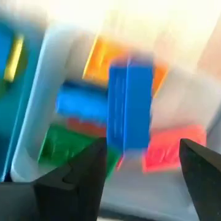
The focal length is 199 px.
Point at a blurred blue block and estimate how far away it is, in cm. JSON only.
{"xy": [129, 105], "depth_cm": 12.6}
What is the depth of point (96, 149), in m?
0.088
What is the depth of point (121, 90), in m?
0.130
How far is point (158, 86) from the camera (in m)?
0.166
